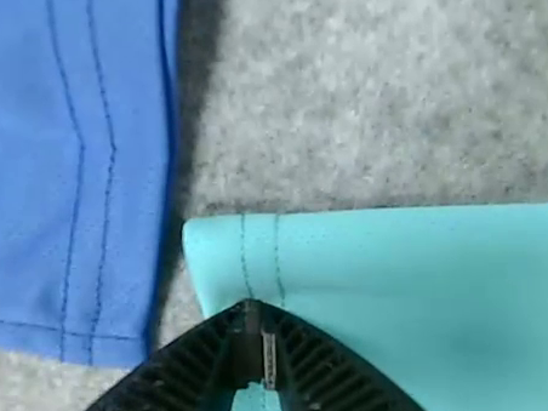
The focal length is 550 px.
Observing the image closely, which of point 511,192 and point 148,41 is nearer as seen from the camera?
point 148,41

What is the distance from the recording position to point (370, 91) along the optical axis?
0.111m

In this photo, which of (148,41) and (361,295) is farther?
(361,295)

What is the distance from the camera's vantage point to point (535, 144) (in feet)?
0.371

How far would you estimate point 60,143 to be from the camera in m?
0.109

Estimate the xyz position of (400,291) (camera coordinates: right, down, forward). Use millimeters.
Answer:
(27, 19, 119)

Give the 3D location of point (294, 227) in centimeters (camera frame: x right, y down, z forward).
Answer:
(0.4, 0.5, 11.6)

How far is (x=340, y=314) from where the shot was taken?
120 millimetres

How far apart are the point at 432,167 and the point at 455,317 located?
3.3 centimetres

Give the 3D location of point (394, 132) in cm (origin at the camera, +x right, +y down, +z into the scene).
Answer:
(2.5, -1.5, 11.3)

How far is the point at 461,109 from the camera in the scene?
0.111 meters

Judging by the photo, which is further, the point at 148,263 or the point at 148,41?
the point at 148,263

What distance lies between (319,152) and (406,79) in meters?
0.022

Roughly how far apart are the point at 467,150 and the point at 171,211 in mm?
63

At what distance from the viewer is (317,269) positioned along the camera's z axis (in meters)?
0.118

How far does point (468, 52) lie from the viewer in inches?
4.26

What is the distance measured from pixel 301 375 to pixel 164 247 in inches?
1.68

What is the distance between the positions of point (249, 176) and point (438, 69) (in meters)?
0.043

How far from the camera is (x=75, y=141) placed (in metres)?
0.108

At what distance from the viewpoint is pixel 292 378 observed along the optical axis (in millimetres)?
96

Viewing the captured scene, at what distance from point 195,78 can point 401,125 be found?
0.043m
